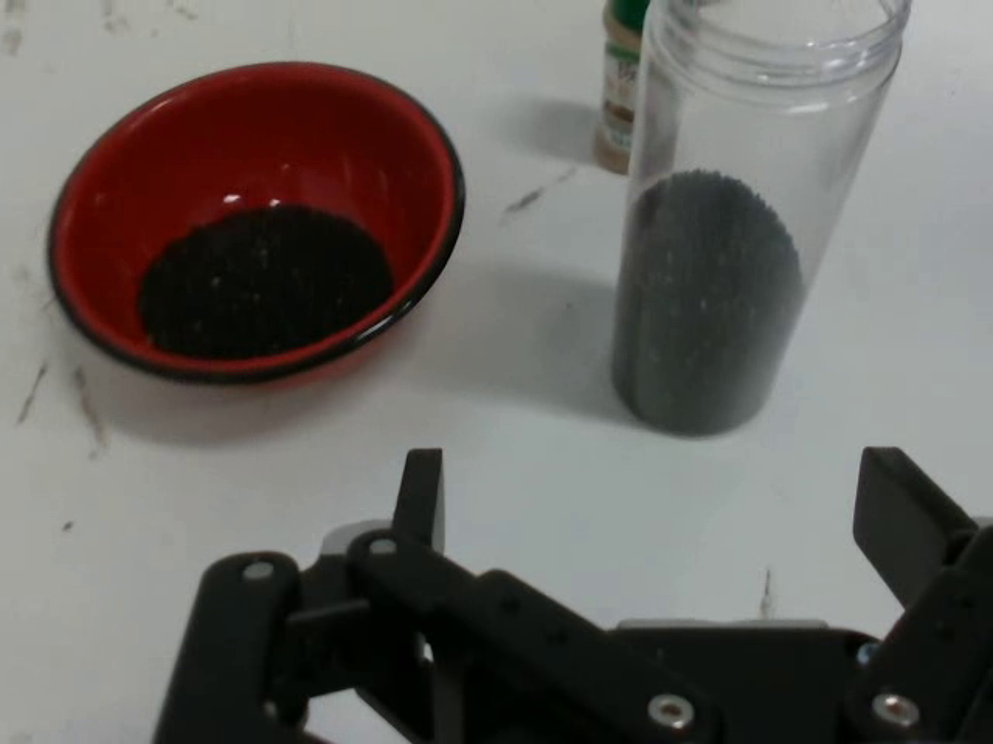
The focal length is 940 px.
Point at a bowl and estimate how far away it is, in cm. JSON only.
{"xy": [256, 219], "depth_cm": 41.1}
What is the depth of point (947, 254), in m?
0.403
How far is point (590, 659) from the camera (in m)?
0.102
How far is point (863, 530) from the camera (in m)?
0.182
